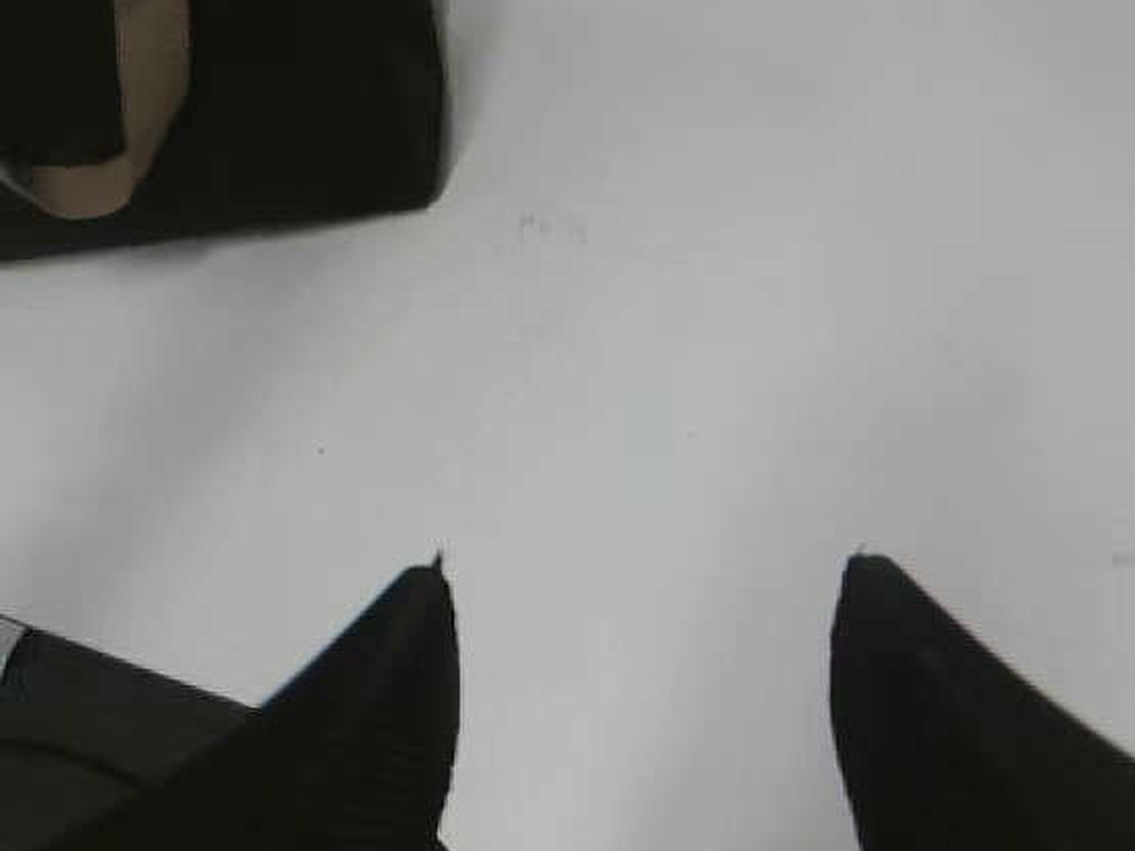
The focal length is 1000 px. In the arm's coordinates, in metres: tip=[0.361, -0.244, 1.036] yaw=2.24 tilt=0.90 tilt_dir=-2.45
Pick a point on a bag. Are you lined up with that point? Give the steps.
Bag: at (246, 103)
Spot straight below the gripper: (663, 849)
Gap right in the picture ≈ -0.168 m
Gap up in the picture ≈ 0.286 m
Picture right, in the arm's axes = (cos(yaw), sin(yaw)) = (cos(2.24), sin(2.24)) = (-0.620, 0.784)
Picture up, in the arm's axes = (-sin(yaw), cos(yaw)) = (-0.784, -0.620)
Move = gap right × picture right + gap up × picture up = -0.168 × (-0.620, 0.784) + 0.286 × (-0.784, -0.620) = (-0.120, -0.309) m
New position = tip + move = (0.361, -0.244) + (-0.120, -0.309) = (0.241, -0.553) m
Length of the move = √((-0.120)² + (-0.309)²) = 0.331 m
Lined up (within 0.02 m)? 0.331 ≥ 0.02, so no
